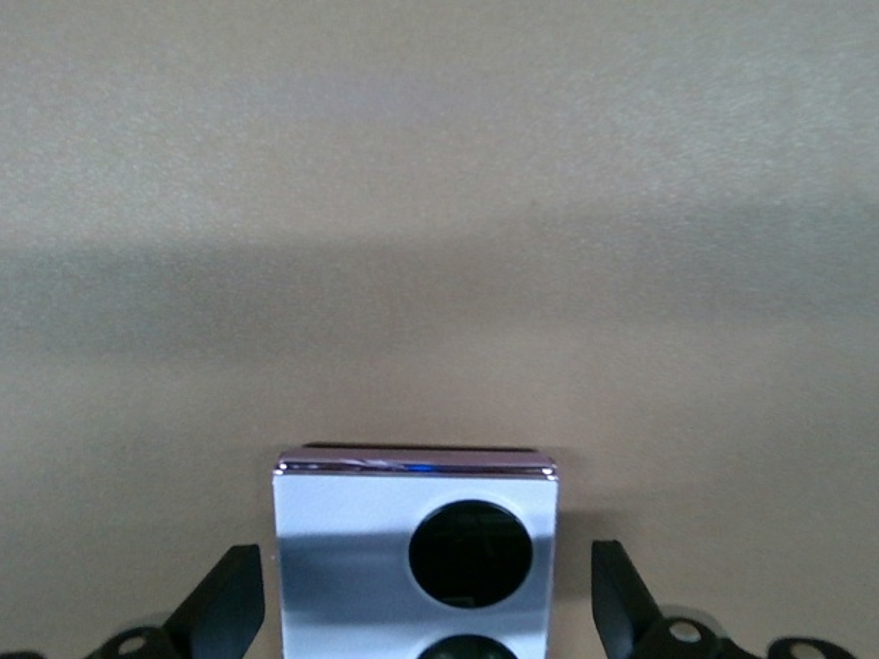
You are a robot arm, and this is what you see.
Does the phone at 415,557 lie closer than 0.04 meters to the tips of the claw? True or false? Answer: True
